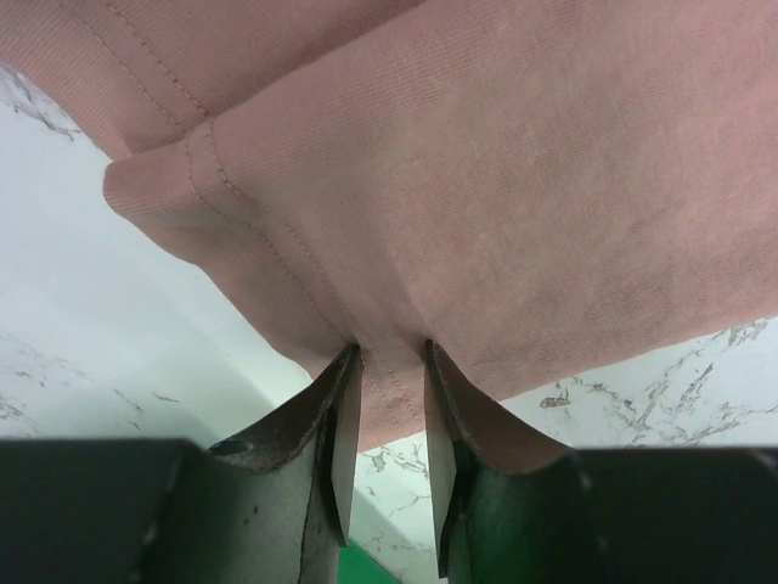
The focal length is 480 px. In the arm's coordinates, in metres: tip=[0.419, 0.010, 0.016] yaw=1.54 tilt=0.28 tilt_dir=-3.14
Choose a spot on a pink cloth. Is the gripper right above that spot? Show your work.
Pink cloth: pixel (530, 185)
Where the gripper would land: (390, 353)
Error right in the image ~ 0.035 m
Error up in the image ~ 0.056 m
Image right, in the arm's axes = (cos(yaw), sin(yaw)) = (cos(1.54), sin(1.54)) = (0.031, 1.000)
Image up, in the arm's axes = (-sin(yaw), cos(yaw)) = (-1.000, 0.031)
Move = error right * image right + error up * image up = 0.035 * (0.031, 1.000) + 0.056 * (-1.000, 0.031) = (-0.055, 0.037) m
New position = tip + move = (0.419, 0.010) + (-0.055, 0.037) = (0.364, 0.047) m
Length of the move = sqrt((-0.055)**2 + 0.037**2) = 0.066 m
Lined up (within 0.02 m)? 0.066 >= 0.02, so no
